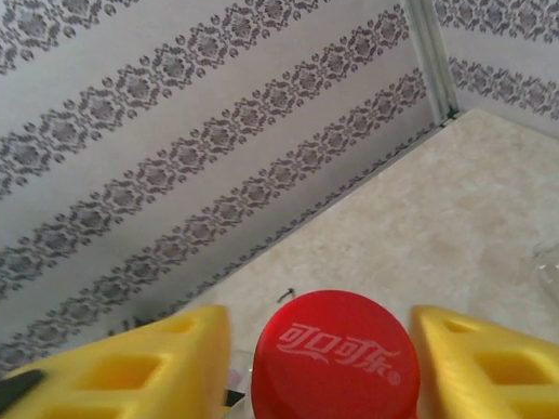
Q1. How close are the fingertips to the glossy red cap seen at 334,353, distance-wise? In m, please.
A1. Looks like 0.015 meters.

